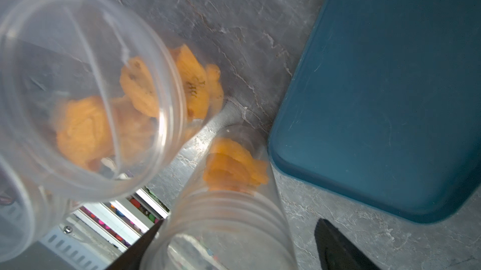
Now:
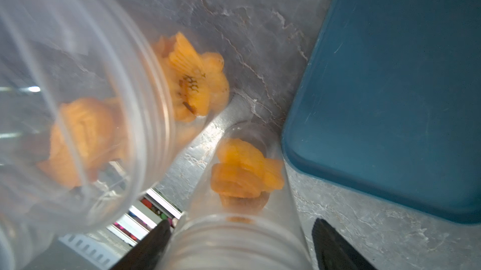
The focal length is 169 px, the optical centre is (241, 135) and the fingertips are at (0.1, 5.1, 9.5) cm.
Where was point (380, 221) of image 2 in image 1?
[353, 221]
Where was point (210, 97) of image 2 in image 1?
[206, 102]
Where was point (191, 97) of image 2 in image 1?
[190, 101]
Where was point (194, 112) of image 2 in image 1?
[191, 115]
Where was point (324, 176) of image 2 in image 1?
[305, 178]
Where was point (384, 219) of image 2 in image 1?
[357, 220]
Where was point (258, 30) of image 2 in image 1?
[251, 47]
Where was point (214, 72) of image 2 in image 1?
[211, 81]
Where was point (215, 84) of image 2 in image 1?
[212, 91]
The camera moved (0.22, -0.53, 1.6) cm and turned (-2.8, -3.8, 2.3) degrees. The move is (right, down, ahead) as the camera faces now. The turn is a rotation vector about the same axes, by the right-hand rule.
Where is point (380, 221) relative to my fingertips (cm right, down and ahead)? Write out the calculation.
In image 1: (353, 221)
Lens distortion: small
Corrected for the turn = (353, 221) rotated by (2.8, 3.8, -2.3) degrees = (370, 210)
Disparity in y = 210 - 221 = -11 px
Pixels from centre = 210 - 135 = 75 px
Depth = (focal length × move down - pixels from centre × move ahead) / disparity = (169 × (-0.53) - 75 × 1.6) / (-11) = (-89.57 - 120) / (-11) = -209.57 / (-11) = 19.1 cm
Right of the camera ≈ 15.7 cm
Down from the camera ≈ 9.1 cm
From the fingertips = (right, down, depth) - fingertips = (15.7, 9.1, 19.1) - (0.1, 5.1, 9.5) = (15.6, 4.0, 9.6) cm
Would closing now pinch that exact spot? no
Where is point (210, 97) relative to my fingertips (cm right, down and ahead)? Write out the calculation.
In image 1: (206, 102)
Lens distortion: small
Corrected for the turn = (206, 102) rotated by (2.8, 3.8, -2.3) degrees = (216, 95)
Disparity in x = 216 - 210 = 6 px, too small to triangulate
Depth ≈ 12.5 cm
Right of the camera ≈ -2.3 cm
Down from the camera ≈ -2.6 cm
From the fingertips = (right, down, depth) - fingertips = (-2.3, -2.6, 12.5) - (0.1, 5.1, 9.5) = (-2.4, -7.7, 3.0) cm
Would closing now pinch that exact spot? no
